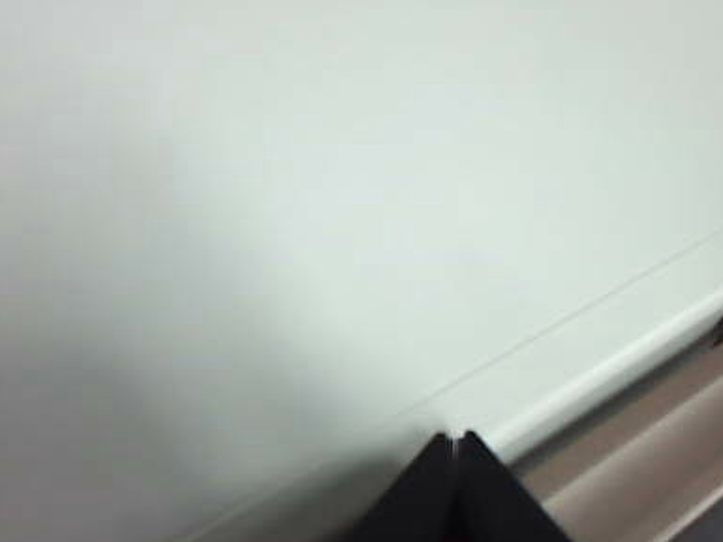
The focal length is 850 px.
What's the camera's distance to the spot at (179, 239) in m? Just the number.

0.154

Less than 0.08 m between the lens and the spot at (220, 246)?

No

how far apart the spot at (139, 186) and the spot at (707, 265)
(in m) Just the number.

0.108

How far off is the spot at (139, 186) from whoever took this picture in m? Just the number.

0.160

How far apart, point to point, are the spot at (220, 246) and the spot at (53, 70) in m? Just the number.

0.055

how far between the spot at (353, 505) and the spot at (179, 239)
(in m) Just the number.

0.056

